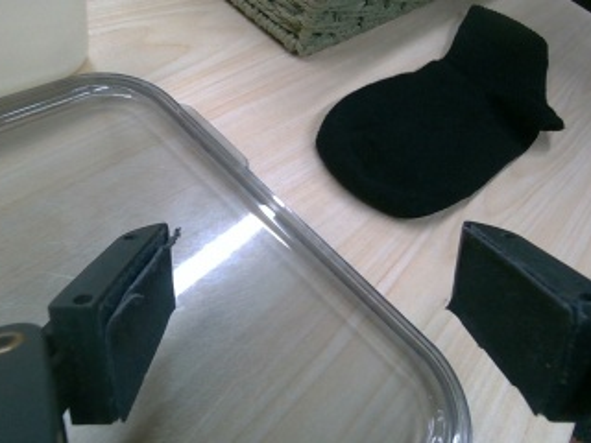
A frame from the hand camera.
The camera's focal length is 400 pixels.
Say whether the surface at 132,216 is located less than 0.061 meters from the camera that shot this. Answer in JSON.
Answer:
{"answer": false}
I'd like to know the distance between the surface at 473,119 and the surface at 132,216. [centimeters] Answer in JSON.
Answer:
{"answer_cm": 20.0}
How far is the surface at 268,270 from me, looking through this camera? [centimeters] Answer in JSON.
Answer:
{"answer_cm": 15.0}
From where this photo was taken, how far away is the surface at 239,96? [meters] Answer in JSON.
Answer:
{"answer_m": 0.197}
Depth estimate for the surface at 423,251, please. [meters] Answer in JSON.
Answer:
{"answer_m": 0.179}
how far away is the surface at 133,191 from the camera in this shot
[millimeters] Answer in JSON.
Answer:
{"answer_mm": 150}
